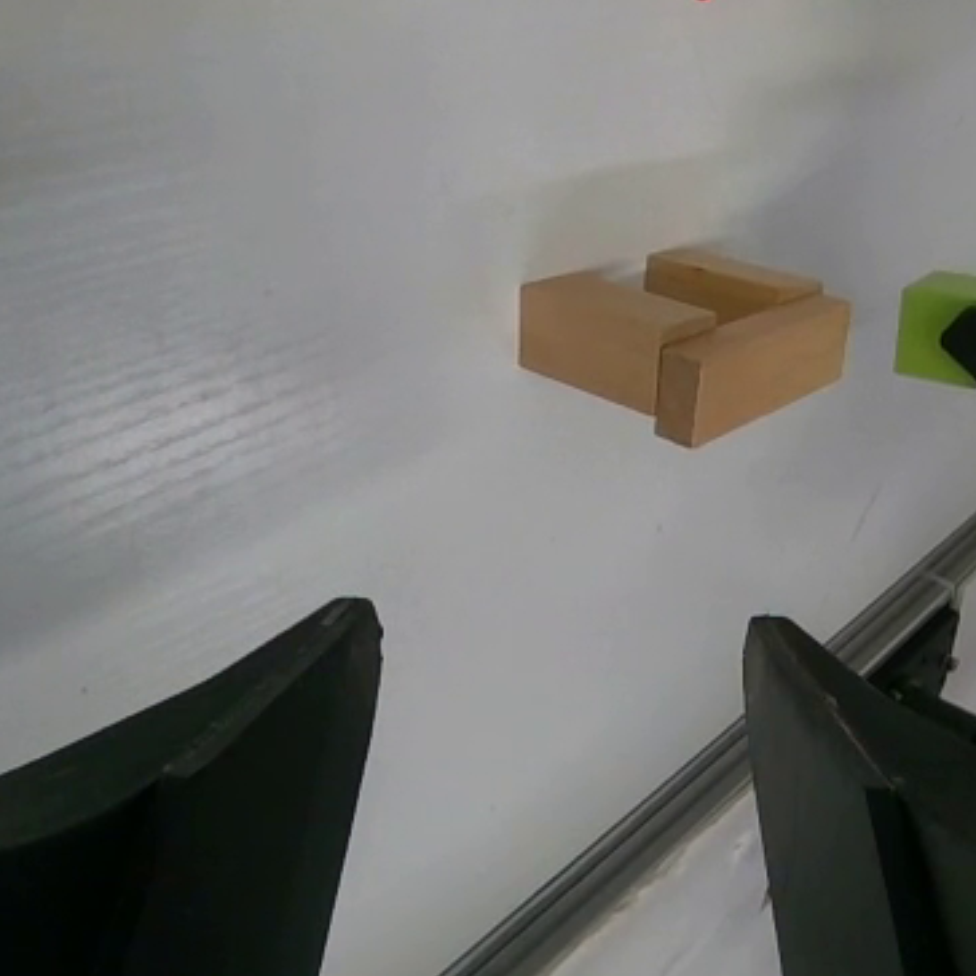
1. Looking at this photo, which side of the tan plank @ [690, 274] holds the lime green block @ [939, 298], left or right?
right
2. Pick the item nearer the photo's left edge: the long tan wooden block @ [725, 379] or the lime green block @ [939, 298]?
the long tan wooden block
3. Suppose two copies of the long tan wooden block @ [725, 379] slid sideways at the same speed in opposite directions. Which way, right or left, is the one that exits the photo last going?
left
